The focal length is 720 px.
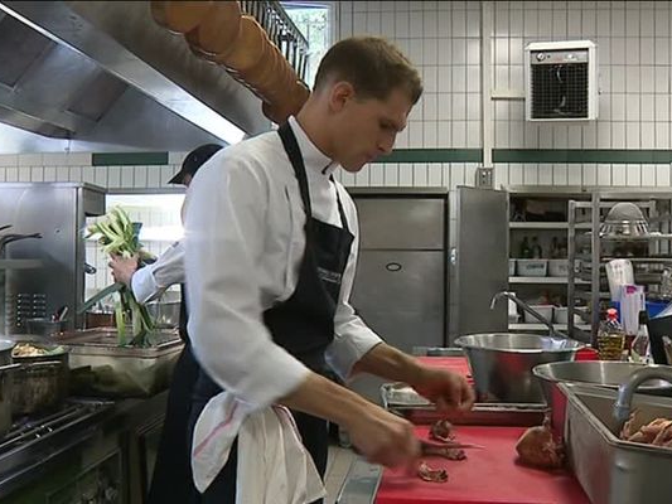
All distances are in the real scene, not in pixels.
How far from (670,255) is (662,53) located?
6.32 ft

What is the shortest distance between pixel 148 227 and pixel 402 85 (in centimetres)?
396

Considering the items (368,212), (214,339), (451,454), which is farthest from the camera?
(368,212)

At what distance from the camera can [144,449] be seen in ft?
7.81

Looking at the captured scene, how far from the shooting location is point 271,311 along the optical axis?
1422 millimetres

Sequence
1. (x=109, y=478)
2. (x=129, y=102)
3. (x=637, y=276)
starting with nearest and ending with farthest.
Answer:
1. (x=109, y=478)
2. (x=129, y=102)
3. (x=637, y=276)

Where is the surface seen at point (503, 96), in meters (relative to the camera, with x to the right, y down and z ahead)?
(1.33, -1.23, 5.73)

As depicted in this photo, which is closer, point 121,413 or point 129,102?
point 121,413

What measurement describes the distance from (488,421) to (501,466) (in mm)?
378

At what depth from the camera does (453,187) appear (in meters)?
5.75

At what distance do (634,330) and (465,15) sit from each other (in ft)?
11.5

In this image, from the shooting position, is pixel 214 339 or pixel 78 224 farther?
pixel 78 224

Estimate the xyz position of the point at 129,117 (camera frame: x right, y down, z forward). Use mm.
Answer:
(-1009, -655, 3545)

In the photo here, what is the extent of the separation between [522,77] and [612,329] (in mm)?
3445

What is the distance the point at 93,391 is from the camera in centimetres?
230

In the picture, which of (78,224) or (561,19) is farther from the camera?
(561,19)

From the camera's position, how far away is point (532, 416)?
6.51 feet

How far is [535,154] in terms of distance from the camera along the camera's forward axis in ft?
18.8

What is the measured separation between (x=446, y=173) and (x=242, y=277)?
4720 mm

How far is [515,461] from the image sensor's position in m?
1.66

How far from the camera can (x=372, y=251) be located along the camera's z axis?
5.53 m

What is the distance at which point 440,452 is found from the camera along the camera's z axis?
167 cm

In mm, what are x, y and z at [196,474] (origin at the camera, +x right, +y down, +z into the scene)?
(-279, 443, 1447)
